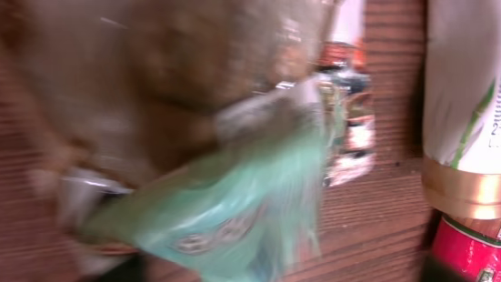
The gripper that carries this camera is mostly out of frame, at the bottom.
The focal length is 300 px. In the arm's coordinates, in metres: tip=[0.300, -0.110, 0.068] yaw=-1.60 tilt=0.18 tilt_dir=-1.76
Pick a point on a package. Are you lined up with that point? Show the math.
Package: pixel (492, 249)
Going straight down, the gripper lands at: (250, 160)
Gap right in the picture ≈ 0.143 m
Gap up in the picture ≈ -0.054 m
Picture right, in the arm's axes = (cos(yaw), sin(yaw)) = (cos(-1.60), sin(-1.60)) = (-0.029, -1.000)
Picture up, in the arm's axes = (-sin(yaw), cos(yaw)) = (1.000, -0.029)
Move = gap right · picture right + gap up · picture up = 0.143 · (-0.029, -1.000) + (-0.054) · (1.000, -0.029) = (-0.058, -0.141) m
Goal = tip + move = (0.300, -0.110) + (-0.058, -0.141) = (0.242, -0.251) m
Length of the move = √((-0.058)² + (-0.141)²) = 0.152 m
Lined up (within 0.02 m)? 0.152 ≥ 0.02, so no
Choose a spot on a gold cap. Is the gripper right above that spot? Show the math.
Gold cap: pixel (476, 196)
Going straight down, the gripper lands at: (250, 160)
Gap right in the picture ≈ 0.101 m
Gap up in the picture ≈ -0.002 m
Picture right, in the arm's axes = (cos(yaw), sin(yaw)) = (cos(-1.60), sin(-1.60)) = (-0.029, -1.000)
Picture up, in the arm's axes = (-sin(yaw), cos(yaw)) = (1.000, -0.029)
Move = gap right · picture right + gap up · picture up = 0.101 · (-0.029, -1.000) + (-0.002) · (1.000, -0.029) = (-0.005, -0.101) m
Goal = tip + move = (0.300, -0.110) + (-0.005, -0.101) = (0.295, -0.211) m
Length of the move = √((-0.005)² + (-0.101)²) = 0.101 m
Lined up (within 0.02 m)? 0.101 ≥ 0.02, so no
